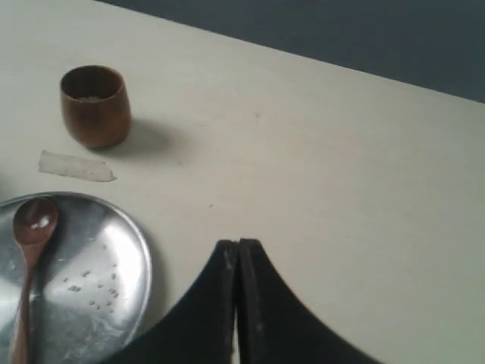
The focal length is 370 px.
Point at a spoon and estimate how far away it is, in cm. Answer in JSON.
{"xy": [35, 216], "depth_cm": 37.5}
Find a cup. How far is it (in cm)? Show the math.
Location: (95, 104)
Edges: (88, 65), (102, 147)
Apparent size = √((102 − 88)² + (147 − 65)²) = 83 px
True size ≈ 9.3 cm
Distance from the camera = focal length × true size ÷ apparent size = 370 × 9.3 ÷ 83 = 41.5 cm
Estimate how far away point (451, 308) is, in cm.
38.6
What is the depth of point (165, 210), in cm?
41.0
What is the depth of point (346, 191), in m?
0.465
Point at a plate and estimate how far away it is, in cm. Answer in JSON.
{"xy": [92, 287], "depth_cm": 34.4}
